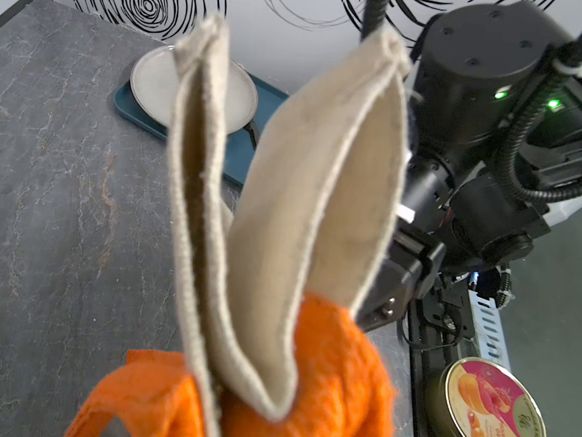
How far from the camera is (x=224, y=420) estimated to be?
0.061 meters

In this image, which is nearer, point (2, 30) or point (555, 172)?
point (555, 172)

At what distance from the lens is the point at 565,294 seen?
623 millimetres

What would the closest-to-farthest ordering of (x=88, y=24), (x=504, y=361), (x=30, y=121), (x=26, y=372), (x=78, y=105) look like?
(x=26, y=372)
(x=30, y=121)
(x=78, y=105)
(x=504, y=361)
(x=88, y=24)

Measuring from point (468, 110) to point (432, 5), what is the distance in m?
0.463

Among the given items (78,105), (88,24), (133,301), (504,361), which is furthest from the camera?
(88,24)

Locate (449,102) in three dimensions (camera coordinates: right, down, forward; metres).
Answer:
(0.089, -0.064, 0.232)

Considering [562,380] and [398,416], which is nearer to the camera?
[398,416]

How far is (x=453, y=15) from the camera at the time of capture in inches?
9.42

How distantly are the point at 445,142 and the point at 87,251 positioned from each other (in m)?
0.360

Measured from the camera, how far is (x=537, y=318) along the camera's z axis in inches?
22.71

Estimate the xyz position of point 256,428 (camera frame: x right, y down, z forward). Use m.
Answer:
(-0.006, 0.032, 0.059)

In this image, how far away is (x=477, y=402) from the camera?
420 millimetres

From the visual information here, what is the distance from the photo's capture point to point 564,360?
0.555 meters

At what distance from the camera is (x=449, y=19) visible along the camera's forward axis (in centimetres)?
23.7

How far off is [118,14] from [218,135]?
769 mm

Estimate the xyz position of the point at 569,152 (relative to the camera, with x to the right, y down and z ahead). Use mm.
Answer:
(182, -43, 288)

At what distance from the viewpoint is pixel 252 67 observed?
698 mm

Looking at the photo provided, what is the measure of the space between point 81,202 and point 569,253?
75.0cm

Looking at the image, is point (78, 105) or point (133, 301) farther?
point (78, 105)

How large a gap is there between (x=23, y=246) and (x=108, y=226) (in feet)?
0.311

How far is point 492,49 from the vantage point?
22.4 cm

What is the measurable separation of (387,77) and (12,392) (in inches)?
15.12
